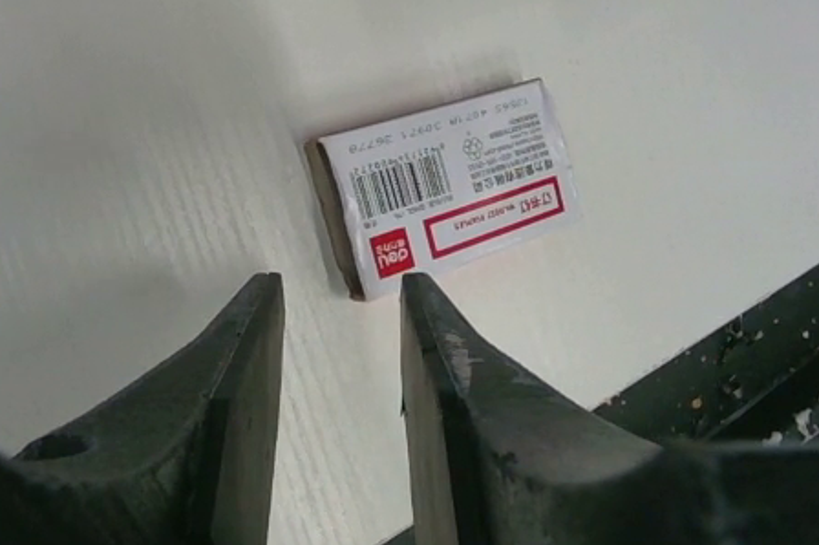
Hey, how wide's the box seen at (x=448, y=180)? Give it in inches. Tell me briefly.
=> Measured across, the box seen at (x=448, y=180) comes to 1.5 inches.
